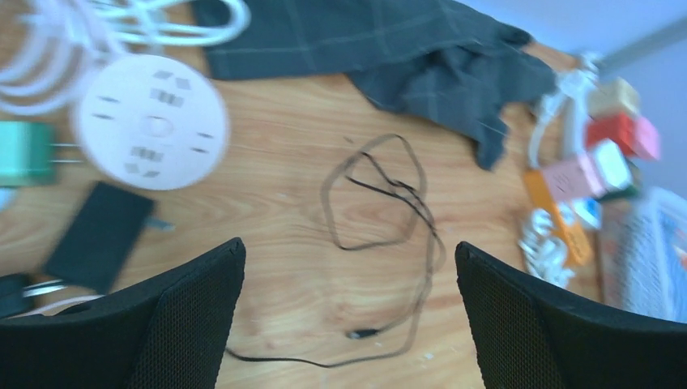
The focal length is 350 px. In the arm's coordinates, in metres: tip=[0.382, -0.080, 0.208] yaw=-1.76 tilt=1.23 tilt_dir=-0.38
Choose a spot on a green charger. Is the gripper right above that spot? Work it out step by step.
Green charger: pixel (27, 138)
Where the gripper would land: (243, 275)
Offset right in the picture ~ -0.162 m
Offset up in the picture ~ 0.077 m
Picture right, in the arm's axes = (cos(yaw), sin(yaw)) = (cos(-1.76), sin(-1.76)) = (-0.188, -0.982)
Picture up, in the arm's axes = (-sin(yaw), cos(yaw)) = (0.982, -0.188)
Move = offset right * picture right + offset up * picture up = -0.162 * (-0.188, -0.982) + 0.077 * (0.982, -0.188) = (0.106, 0.145) m
Goal = tip + move = (0.382, -0.080) + (0.106, 0.145) = (0.488, 0.065) m
Distance to move = sqrt(0.106**2 + 0.145**2) = 0.180 m
Lined up (within 0.02 m)? 0.180 >= 0.02, so no
